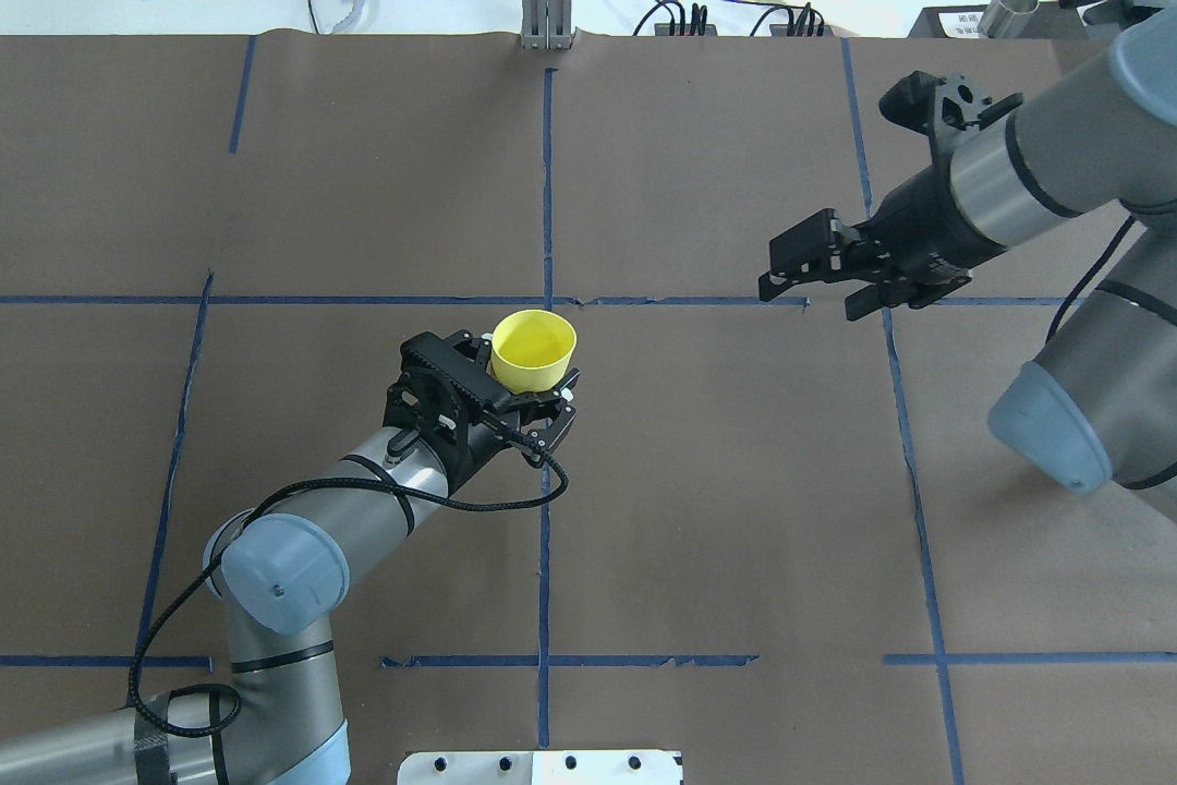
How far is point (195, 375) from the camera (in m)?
0.857
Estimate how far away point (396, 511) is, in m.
0.534
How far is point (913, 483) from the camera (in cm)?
82.3
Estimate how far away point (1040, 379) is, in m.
0.455
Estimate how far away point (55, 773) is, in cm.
50.0
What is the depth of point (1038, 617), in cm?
77.5
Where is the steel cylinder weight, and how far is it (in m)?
(1000, 19), 1.077 m
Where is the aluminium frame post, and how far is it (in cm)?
(546, 24), 99.2 cm
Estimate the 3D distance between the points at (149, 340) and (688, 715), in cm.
71.5
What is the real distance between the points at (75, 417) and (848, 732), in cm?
87.1
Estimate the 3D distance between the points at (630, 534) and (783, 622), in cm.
17.5
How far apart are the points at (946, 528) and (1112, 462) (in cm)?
38.7
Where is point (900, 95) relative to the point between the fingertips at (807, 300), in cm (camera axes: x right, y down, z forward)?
2.4, -12.5, -12.4
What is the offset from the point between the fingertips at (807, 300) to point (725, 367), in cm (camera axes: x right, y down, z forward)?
-2.2, 5.0, 22.4
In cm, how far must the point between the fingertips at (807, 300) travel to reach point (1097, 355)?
23.7
